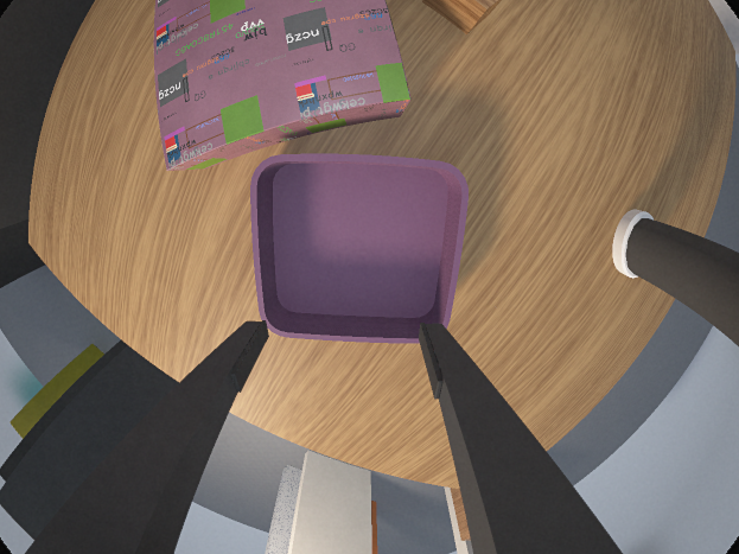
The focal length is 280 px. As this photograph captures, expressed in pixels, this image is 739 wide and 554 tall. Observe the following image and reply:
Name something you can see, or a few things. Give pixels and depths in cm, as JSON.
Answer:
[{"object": "box", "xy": [269, 70], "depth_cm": 15.0}, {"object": "block", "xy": [464, 7], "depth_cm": 15.1}, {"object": "tray", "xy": [356, 244], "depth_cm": 25.8}]

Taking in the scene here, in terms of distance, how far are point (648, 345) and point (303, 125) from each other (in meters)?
2.914

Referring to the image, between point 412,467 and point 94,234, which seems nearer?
point 94,234

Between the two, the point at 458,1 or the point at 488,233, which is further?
the point at 488,233

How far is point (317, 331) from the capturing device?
25.1 centimetres

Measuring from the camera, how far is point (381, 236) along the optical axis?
0.256 metres

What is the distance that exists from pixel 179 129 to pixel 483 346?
37.1 centimetres

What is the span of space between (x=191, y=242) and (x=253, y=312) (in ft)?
0.338

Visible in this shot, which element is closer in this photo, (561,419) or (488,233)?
(488,233)

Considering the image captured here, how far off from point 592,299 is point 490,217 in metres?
0.198

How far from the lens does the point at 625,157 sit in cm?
22.1

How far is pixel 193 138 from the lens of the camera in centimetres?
16.5

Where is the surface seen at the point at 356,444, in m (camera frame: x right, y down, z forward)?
(-0.019, 0.248, 0.366)

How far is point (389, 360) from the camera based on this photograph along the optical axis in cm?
30.8

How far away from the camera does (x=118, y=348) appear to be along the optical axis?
123.9cm

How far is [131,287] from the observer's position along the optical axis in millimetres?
275

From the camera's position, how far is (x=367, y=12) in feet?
0.444

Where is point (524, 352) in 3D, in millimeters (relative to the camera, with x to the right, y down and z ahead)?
(198, 96, 311)
